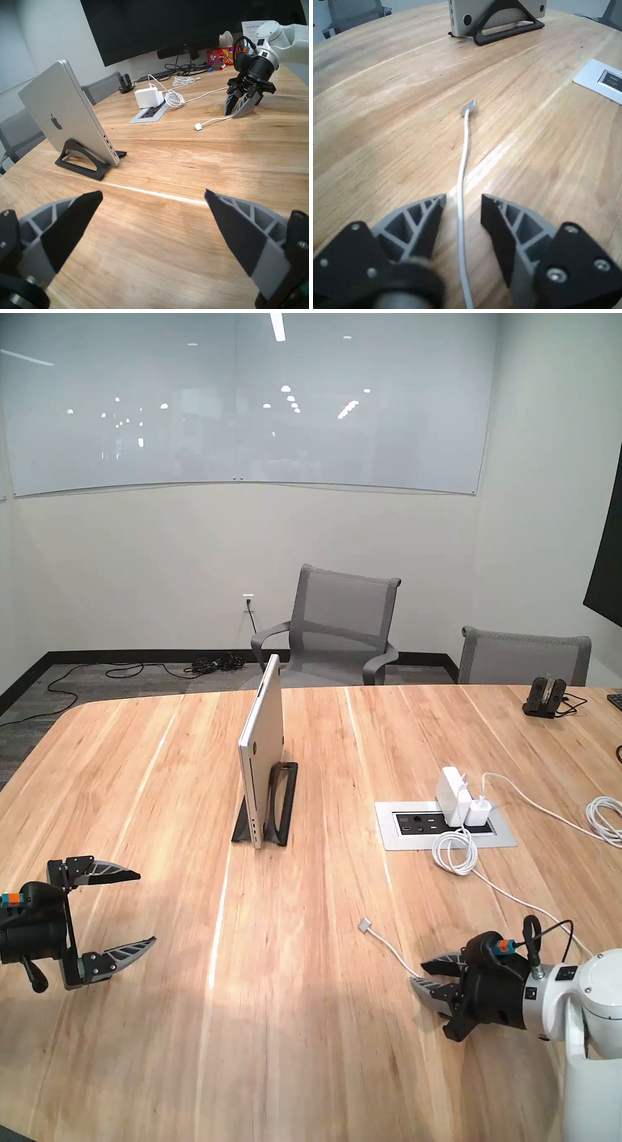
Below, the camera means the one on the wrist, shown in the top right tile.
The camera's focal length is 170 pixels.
What is the distance between the camera and the connector seen at [469, 106]? A rough figure will do.
approx. 7 inches

what's the real distance the connector seen at [469, 106] to the spot at [538, 184]
A rough figure will do.
approx. 4 inches

How far does the spot at [503, 227] lie from the point of view of this shot? A rough figure will do.
approx. 3 inches

